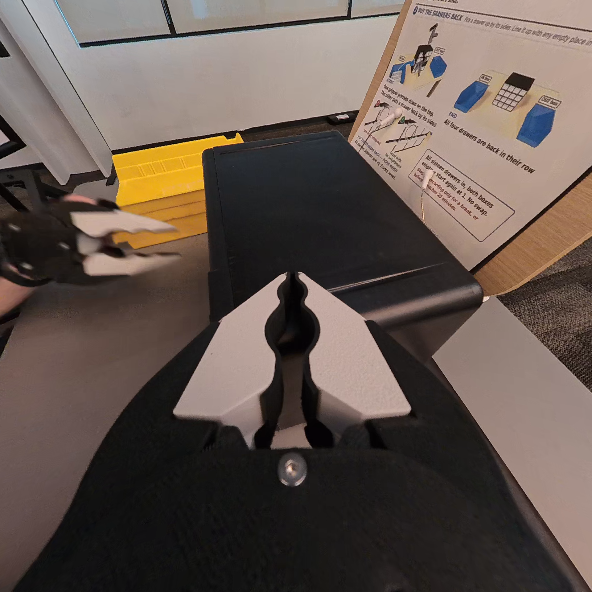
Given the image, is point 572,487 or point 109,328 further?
point 109,328

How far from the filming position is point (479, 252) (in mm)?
231

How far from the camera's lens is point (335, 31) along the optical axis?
7.385ft

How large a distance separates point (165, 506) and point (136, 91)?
3075 millimetres

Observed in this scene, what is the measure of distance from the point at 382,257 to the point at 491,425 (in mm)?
276

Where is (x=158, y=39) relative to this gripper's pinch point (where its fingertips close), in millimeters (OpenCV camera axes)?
(-1093, -2018, 1817)

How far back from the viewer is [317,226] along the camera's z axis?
7.44 inches

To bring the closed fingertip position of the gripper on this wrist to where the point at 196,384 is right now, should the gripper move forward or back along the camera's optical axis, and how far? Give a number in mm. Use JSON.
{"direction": "back", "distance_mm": 81}

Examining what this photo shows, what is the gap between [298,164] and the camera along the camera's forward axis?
247 mm

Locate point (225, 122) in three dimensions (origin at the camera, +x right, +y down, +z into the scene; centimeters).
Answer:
(-70.6, -174.1, 248.9)

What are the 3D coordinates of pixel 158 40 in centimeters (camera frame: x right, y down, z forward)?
(-109.4, -203.2, 197.3)

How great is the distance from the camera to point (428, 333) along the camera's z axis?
168mm

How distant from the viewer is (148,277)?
0.456m

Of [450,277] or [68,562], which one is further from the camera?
[450,277]

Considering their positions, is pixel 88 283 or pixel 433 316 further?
pixel 88 283

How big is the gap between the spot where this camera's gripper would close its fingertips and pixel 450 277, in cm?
9.8

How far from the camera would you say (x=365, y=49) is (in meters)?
2.407

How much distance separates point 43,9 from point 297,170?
294.5 centimetres

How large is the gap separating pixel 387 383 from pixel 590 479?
1.228ft

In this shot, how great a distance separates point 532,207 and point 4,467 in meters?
0.595

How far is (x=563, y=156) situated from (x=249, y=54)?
291.4 cm

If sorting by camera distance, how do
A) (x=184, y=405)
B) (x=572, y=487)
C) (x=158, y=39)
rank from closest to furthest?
(x=184, y=405)
(x=572, y=487)
(x=158, y=39)

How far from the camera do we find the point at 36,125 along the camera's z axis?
196.3cm

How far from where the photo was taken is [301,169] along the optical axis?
0.790 ft

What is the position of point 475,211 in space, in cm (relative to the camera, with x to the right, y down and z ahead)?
(17.1, -8.0, 23.6)

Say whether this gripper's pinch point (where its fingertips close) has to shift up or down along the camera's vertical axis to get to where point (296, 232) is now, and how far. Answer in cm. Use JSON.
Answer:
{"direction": "up", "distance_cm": 3.4}

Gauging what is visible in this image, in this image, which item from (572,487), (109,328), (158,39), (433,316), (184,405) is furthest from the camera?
(158,39)
